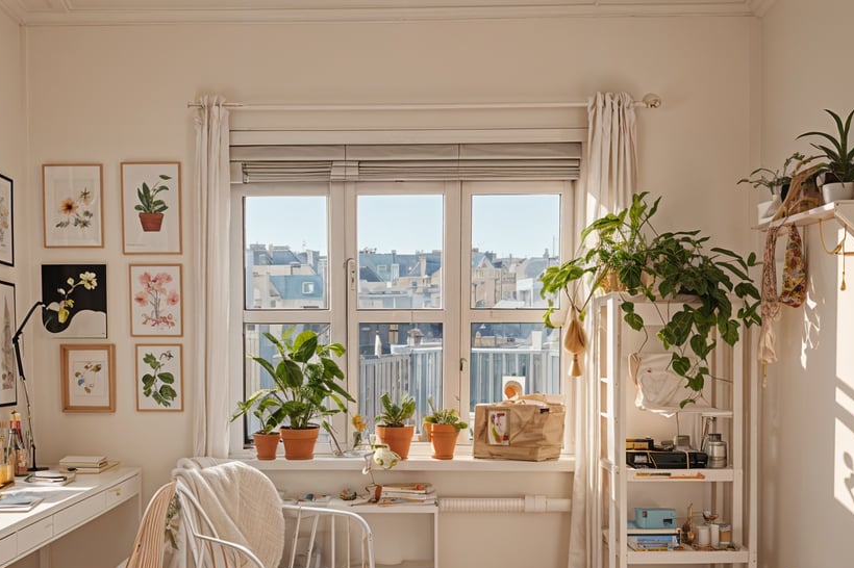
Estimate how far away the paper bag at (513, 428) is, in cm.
398.8
